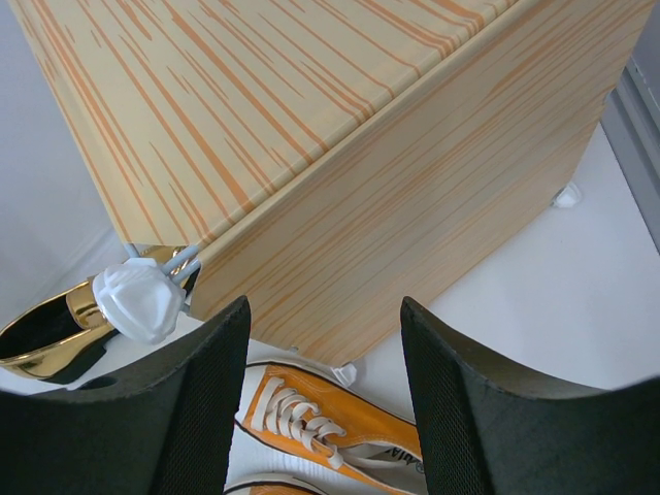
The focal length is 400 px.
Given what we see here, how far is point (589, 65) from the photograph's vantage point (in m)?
0.238

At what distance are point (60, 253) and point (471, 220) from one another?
540mm

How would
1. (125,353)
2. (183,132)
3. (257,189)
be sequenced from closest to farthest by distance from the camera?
(257,189)
(183,132)
(125,353)

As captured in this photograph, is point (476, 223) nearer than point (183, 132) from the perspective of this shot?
No

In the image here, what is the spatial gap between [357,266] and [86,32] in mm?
216

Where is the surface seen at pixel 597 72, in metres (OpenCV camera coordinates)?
(0.171, -0.111, 0.252)

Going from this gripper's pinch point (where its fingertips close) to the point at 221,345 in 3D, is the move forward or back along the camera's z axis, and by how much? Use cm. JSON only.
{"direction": "back", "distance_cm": 4.3}

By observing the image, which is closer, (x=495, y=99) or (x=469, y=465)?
(x=469, y=465)

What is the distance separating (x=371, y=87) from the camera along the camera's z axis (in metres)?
0.162

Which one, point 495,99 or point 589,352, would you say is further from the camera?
point 589,352

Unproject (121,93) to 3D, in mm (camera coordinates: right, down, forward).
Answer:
(-108, -81, 208)

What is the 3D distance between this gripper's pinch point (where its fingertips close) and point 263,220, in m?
0.043

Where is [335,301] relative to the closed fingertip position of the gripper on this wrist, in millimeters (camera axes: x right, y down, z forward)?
(7, 15, 126)

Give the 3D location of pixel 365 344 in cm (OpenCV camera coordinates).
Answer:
(3.7, 9.5, 39.9)

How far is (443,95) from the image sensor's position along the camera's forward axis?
0.577 ft

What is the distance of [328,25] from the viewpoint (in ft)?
0.601

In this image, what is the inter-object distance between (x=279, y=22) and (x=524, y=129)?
160 millimetres

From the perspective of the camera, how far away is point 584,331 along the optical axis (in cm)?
38.5

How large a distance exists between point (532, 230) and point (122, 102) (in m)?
0.403

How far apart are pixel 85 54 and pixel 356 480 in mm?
378

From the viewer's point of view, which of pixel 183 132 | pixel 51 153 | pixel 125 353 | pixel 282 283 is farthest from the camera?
pixel 125 353

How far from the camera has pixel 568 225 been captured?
0.425m

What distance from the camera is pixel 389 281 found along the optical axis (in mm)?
306

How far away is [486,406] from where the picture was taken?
0.224ft

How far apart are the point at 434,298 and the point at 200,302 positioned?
0.997 ft

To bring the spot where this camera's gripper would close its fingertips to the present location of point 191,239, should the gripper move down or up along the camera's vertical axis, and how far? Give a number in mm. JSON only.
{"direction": "up", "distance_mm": 24}

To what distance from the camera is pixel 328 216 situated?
0.628ft
